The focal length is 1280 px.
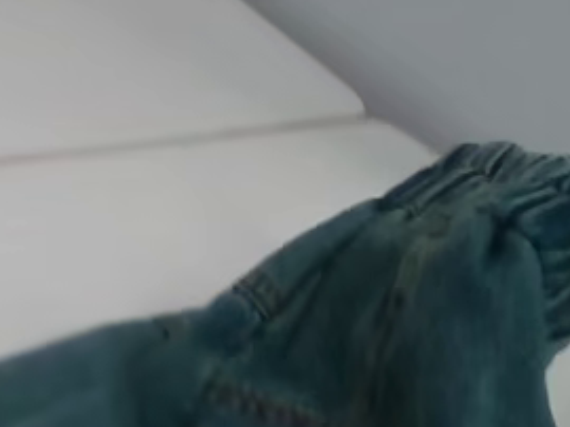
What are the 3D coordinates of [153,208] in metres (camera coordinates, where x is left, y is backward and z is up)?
(0.057, -0.554, 0.002)

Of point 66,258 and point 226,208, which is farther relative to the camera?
point 226,208

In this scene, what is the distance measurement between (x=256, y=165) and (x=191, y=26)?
0.514 ft

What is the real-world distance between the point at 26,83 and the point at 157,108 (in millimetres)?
75

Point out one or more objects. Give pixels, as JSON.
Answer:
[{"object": "gathered elastic waist", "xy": [528, 193]}]

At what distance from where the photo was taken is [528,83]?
2.563 feet

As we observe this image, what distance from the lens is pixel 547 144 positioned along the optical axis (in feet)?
2.56

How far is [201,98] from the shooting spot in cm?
68.7

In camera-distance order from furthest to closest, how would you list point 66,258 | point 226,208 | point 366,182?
1. point 366,182
2. point 226,208
3. point 66,258

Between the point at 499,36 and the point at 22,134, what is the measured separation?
345mm

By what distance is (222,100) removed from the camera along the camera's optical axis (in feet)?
2.30

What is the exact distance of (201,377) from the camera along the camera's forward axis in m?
0.43

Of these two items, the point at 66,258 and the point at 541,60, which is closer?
the point at 66,258

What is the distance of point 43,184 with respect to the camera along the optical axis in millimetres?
524

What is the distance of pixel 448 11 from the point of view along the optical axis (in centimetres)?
80.2

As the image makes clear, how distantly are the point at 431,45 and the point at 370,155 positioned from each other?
10.7cm

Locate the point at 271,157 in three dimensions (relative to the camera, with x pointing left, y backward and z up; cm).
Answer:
(0.7, -66.7, 2.9)

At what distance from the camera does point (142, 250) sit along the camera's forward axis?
1.707 feet
